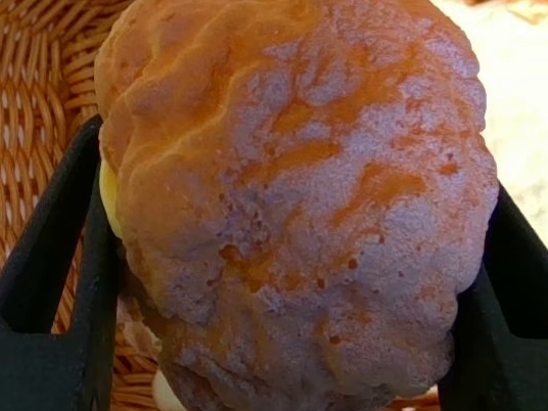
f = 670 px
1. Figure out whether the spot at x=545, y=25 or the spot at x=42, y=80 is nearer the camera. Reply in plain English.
The spot at x=545, y=25.
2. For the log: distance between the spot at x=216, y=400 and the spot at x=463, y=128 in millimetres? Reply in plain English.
Estimated: 52 millimetres.
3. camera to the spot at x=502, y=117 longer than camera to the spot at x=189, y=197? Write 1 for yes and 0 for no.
1
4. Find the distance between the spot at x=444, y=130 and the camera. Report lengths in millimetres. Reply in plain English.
Depth: 90 millimetres.
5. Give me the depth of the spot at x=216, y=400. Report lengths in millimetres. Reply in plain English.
Looks like 98 millimetres.
